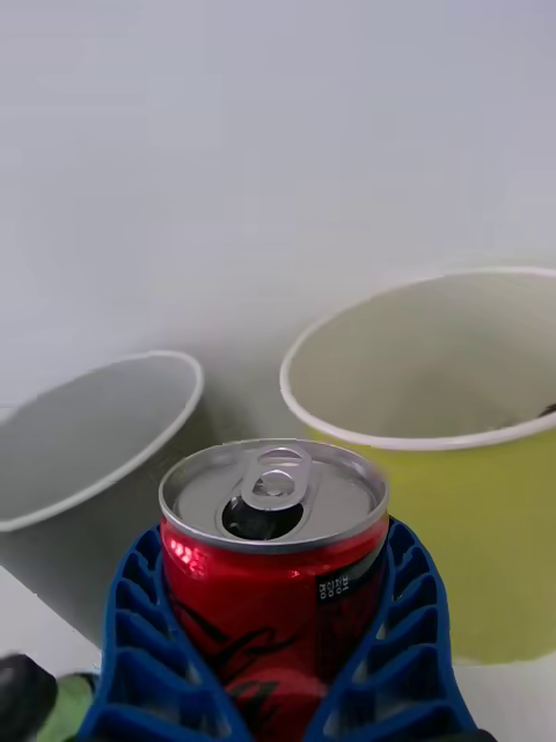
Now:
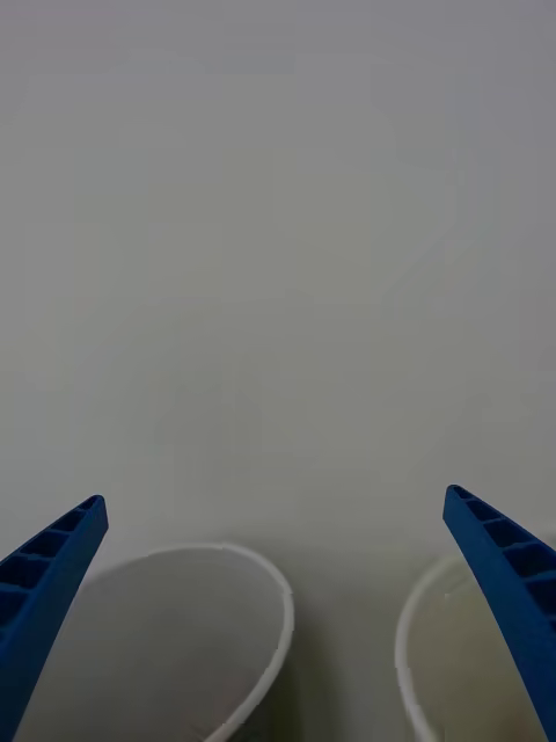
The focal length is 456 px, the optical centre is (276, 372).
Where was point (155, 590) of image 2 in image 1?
[80, 389]
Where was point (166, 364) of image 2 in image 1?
[38, 177]
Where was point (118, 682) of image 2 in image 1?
[65, 462]
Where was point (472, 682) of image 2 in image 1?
[333, 384]
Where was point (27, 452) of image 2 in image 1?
out of view
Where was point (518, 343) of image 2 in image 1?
[355, 102]
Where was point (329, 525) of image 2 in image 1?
[220, 304]
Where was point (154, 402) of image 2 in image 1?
[37, 219]
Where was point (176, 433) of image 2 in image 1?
[66, 246]
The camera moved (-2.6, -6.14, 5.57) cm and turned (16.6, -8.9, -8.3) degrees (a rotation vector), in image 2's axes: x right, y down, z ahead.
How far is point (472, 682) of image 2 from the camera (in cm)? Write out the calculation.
In image 1: (333, 384)
Lens distortion: small
With the camera's turn undone = (333, 384) rotated by (-16.6, 8.9, 8.3) degrees = (400, 538)
Shift in y = 538 − 682 = -144 px
Pixels from centre = 538 − 372 = 166 px
Depth = (focal length × move down − pixels from centre × move ahead) ÷ shift = (456 × (-6.14) − 166 × 5.57) ÷ (-144) = (-2799.84 − 924.62) ÷ (-144) = -3724.46 ÷ (-144) = 25.9 cm
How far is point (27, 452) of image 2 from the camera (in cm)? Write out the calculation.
In image 1: out of view, so can't triangulate
Depth by eye ≈ 44.2 cm
